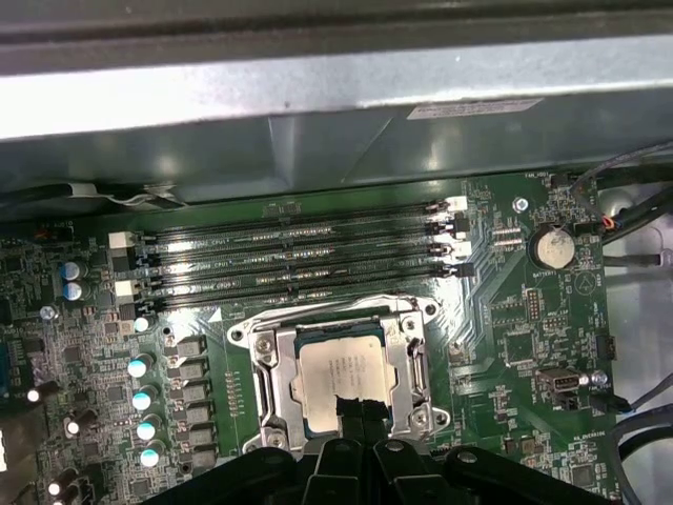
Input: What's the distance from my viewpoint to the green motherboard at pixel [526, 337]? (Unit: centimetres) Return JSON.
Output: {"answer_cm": 21.5}
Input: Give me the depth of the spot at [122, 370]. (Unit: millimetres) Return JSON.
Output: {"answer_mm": 194}
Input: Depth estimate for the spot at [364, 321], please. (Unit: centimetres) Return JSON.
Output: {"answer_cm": 19.9}
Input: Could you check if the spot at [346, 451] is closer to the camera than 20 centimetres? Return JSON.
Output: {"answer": true}
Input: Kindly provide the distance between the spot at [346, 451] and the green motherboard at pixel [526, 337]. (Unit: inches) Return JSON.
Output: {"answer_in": 5.6}
